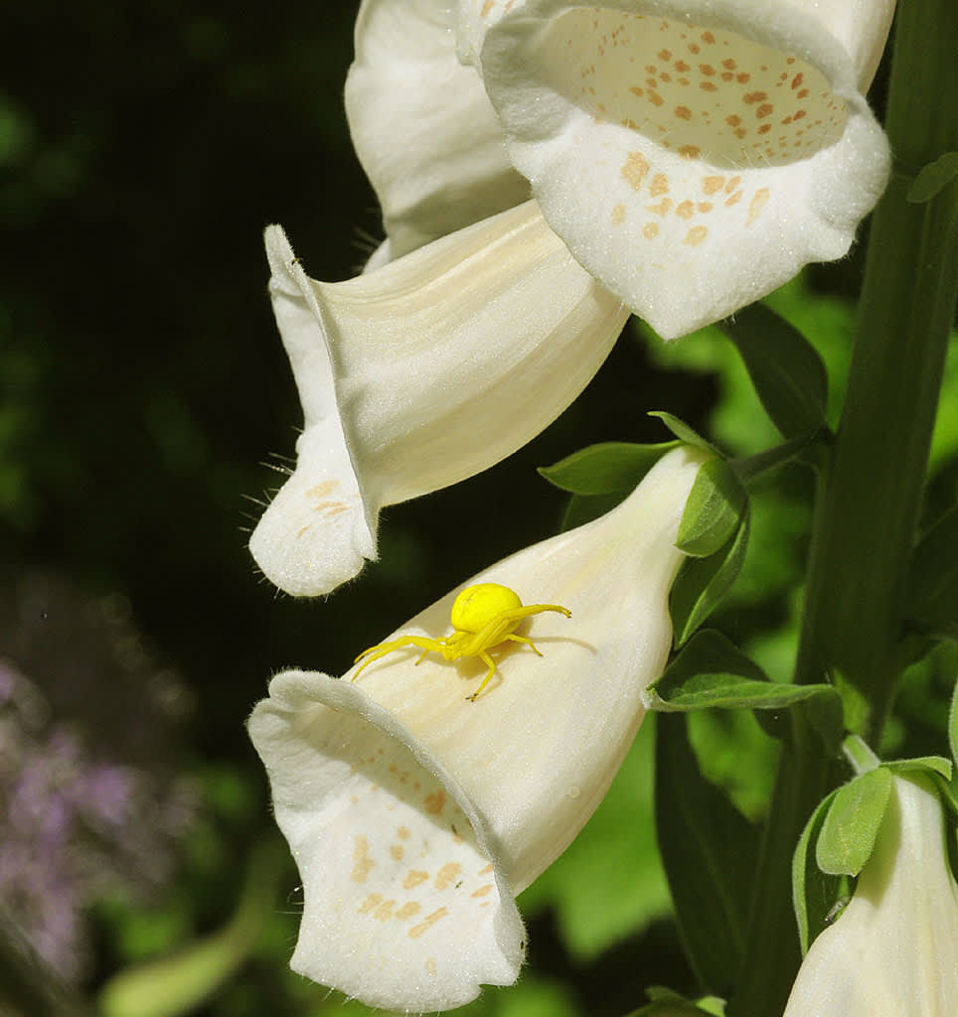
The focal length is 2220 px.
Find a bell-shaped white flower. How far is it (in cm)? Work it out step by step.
Position in the image: (469, 769)
Edges: (306, 972), (702, 452)
Apparent size = sqrt((702 - 306)^2 + (972 - 452)^2) = 654 px
Real size ≈ 5.3 cm
Depth = focal length * real size / apparent size = 2220 * 5.3 / 654 = 18.0 cm
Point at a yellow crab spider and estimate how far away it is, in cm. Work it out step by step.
Position in the image: (471, 628)
Edges: (353, 674), (565, 607)
Apparent size = sqrt((565 - 353)^2 + (674 - 607)^2) = 222 px
Real size ≈ 1.8 cm
Depth = focal length * real size / apparent size = 2220 * 1.8 / 222 = 18.0 cm
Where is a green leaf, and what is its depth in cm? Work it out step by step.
Position in the image: (703, 857)
Edges: (674, 717), (729, 987)
Apparent size = sqrt((729 - 674)^2 + (987 - 717)^2) = 276 px
Real size ≈ 2.8 cm
Depth = focal length * real size / apparent size = 2220 * 2.8 / 276 = 22.5 cm
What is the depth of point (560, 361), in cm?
18.4
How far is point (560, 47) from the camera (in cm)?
16.0
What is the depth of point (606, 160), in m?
0.16
